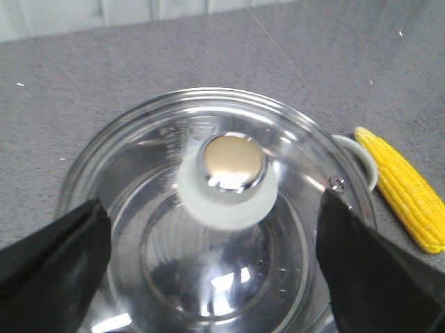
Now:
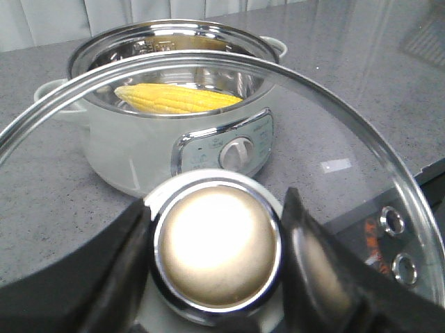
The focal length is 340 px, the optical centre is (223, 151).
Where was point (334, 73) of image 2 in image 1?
[410, 138]
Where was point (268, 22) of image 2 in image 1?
[329, 25]
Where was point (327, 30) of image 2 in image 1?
[404, 52]
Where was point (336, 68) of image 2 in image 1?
[413, 129]
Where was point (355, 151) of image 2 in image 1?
hidden
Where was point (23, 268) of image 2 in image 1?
out of view
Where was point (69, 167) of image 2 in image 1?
hidden
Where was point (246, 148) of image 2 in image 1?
out of view
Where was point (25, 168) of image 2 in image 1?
hidden
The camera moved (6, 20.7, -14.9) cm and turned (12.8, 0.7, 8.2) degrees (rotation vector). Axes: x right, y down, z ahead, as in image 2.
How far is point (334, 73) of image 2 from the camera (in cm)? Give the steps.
In image 1: (410, 138)
Lens distortion: small
Without the rotation = (410, 138) rotated by (-12.8, -0.7, -8.2) degrees = (408, 188)
Parallax in y = 188 - 73 = 115 px
Pixels from centre = 188 - 151 = 37 px
Depth = (focal length * move down - pixels from centre * move ahead) / parallax = (340 * 20.7 - 37 * (-14.9)) / 115 = (7038 - (-551.3)) / 115 = 7589.3 / 115 = 66.0 cm
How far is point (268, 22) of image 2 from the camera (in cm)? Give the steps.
In image 1: (329, 25)
Lens distortion: small
Without the rotation = (329, 25) rotated by (-12.8, -0.7, -8.2) degrees = (306, 94)
Parallax in y = 94 - 22 = 72 px
Pixels from centre = 94 - 151 = -57 px
Depth = (focal length * move down - pixels from centre * move ahead) / parallax = (340 * 20.7 - (-57) * (-14.9)) / 72 = (7038 - 849.3) / 72 = 6188.7 / 72 = 86.0 cm
